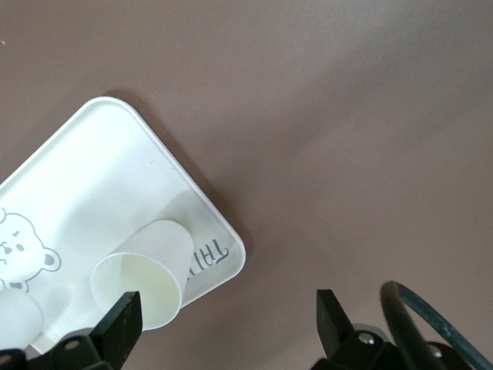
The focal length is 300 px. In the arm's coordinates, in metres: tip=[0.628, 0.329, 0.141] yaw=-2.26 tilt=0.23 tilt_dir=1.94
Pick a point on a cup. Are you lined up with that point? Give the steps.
Cup: at (115, 277)
Going straight down, the gripper lands at: (251, 201)
Gap right in the picture ≈ -0.118 m
Gap up in the picture ≈ -0.052 m
Picture right, in the arm's axes = (cos(yaw), sin(yaw)) = (cos(-2.26), sin(-2.26)) = (-0.636, -0.772)
Picture up, in the arm's axes = (-sin(yaw), cos(yaw)) = (0.772, -0.636)
Move = gap right × picture right + gap up × picture up = -0.118 × (-0.636, -0.772) + (-0.052) × (0.772, -0.636) = (0.035, 0.124) m
Goal = tip + move = (0.628, 0.329) + (0.035, 0.124) = (0.663, 0.453) m
Distance to move = √(0.035² + 0.124²) = 0.129 m
Lined up (within 0.02 m)? 0.129 ≥ 0.02, so no
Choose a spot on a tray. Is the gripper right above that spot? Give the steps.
Tray: at (103, 177)
Going straight down, the gripper lands at: (251, 201)
Gap right in the picture ≈ -0.150 m
Gap up in the picture ≈ 0.024 m
Picture right, in the arm's axes = (cos(yaw), sin(yaw)) = (cos(-2.26), sin(-2.26)) = (-0.636, -0.772)
Picture up, in the arm's axes = (-sin(yaw), cos(yaw)) = (0.772, -0.636)
Move = gap right × picture right + gap up × picture up = -0.150 × (-0.636, -0.772) + 0.024 × (0.772, -0.636) = (0.114, 0.101) m
Goal = tip + move = (0.628, 0.329) + (0.114, 0.101) = (0.742, 0.430) m
Distance to move = √(0.114² + 0.101²) = 0.152 m
Lined up (within 0.02 m)? 0.152 ≥ 0.02, so no
